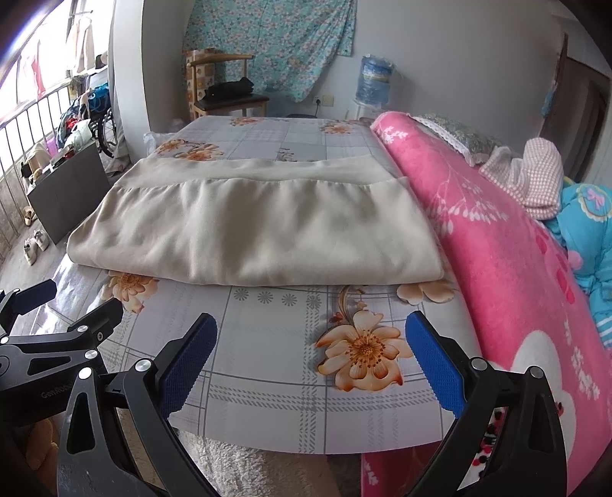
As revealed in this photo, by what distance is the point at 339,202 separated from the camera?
0.938ft

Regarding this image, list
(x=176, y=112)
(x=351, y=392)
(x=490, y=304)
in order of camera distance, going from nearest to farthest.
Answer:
(x=351, y=392) → (x=490, y=304) → (x=176, y=112)

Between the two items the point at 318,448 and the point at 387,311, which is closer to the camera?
the point at 318,448

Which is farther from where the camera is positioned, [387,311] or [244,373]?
[387,311]

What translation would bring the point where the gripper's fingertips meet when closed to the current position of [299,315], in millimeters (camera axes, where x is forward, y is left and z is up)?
(90, 14, -26)

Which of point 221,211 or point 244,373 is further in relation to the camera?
point 221,211

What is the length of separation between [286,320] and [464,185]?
0.408 metres

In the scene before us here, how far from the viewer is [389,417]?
0.498ft

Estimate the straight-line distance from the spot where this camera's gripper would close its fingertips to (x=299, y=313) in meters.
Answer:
0.096

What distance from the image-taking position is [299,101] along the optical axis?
158.3 centimetres

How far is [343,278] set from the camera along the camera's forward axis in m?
0.231

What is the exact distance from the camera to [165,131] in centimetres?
134.0

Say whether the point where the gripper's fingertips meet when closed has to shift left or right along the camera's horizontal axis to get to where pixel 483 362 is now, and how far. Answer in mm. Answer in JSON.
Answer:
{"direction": "right", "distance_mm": 61}

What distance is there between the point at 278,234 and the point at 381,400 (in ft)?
0.638

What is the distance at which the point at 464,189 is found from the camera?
1.206 feet

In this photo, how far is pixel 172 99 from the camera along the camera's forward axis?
4.241 feet

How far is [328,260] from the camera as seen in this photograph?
0.236m

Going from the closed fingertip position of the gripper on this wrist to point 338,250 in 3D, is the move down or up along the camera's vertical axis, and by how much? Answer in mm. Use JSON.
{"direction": "up", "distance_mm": 36}

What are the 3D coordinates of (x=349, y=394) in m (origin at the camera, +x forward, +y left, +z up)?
(0.169, -0.031, -0.121)

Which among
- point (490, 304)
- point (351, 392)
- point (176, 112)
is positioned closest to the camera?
point (351, 392)

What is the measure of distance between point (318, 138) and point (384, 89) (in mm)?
1335

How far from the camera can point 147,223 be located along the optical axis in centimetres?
24.2

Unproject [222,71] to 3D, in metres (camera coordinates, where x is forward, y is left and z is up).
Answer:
(1.368, 0.715, 1.430)

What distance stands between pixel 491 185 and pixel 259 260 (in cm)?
55.9

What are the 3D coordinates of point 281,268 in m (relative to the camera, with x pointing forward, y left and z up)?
(0.226, 0.030, -0.018)

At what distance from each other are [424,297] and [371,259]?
0.235ft

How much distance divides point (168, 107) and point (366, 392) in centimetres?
199.6
